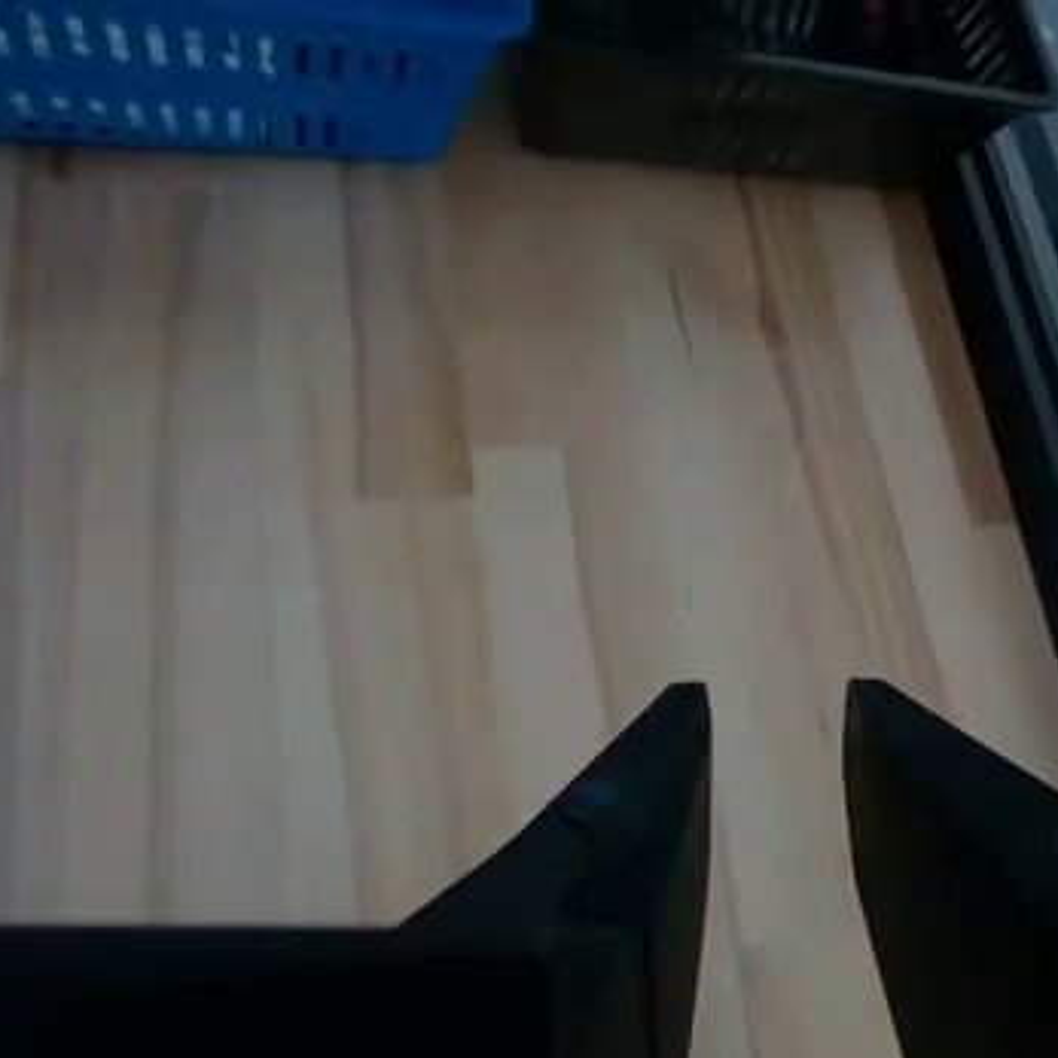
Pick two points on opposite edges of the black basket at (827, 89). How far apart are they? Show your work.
True span ≈ 15.0 cm
Edge pixels: (516, 92), (1056, 92)
Span in pixels = 1056 − 516 = 540 px
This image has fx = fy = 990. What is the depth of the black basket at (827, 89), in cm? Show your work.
Distance = focal length × true span / span in pixels = 990 × 15.0 / 540 = 27.5 cm
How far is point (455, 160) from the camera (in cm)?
26.7
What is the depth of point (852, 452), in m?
0.279
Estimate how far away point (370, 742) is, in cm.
20.9
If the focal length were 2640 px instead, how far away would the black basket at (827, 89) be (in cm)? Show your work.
Distance = focal length × true span / span in pixels = 2640 × 15.0 / 540 = 73.3 cm
